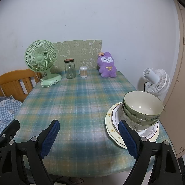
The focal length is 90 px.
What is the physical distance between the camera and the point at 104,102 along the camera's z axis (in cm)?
41.0

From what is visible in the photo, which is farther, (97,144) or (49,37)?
(49,37)

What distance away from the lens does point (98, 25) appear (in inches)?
21.47

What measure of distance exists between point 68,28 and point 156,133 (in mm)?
815

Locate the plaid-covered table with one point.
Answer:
(75, 102)

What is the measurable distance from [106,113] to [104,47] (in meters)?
0.55

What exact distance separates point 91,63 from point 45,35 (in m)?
0.47

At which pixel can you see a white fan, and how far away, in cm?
(156, 81), 64.1 cm

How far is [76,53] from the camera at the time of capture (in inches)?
26.28

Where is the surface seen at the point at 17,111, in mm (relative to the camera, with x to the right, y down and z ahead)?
(-402, 98, 336)

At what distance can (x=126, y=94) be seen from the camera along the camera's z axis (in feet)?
0.84

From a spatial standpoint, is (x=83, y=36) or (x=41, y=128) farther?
(x=83, y=36)

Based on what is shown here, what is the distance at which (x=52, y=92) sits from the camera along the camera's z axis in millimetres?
486

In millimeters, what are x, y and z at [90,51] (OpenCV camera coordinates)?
(-19, -340, 668)

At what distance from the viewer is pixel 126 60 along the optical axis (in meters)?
0.73

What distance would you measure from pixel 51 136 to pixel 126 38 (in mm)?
824

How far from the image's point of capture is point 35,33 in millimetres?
496

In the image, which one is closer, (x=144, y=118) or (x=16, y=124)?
(x=16, y=124)

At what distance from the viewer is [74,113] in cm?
35.6
